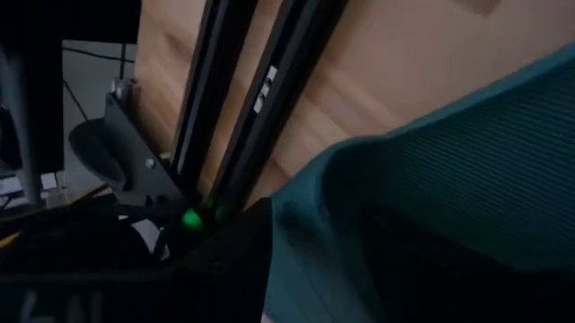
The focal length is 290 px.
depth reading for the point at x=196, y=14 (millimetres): 202
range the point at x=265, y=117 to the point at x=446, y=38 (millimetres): 92
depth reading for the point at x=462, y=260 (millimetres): 61
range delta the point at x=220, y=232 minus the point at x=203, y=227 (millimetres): -151
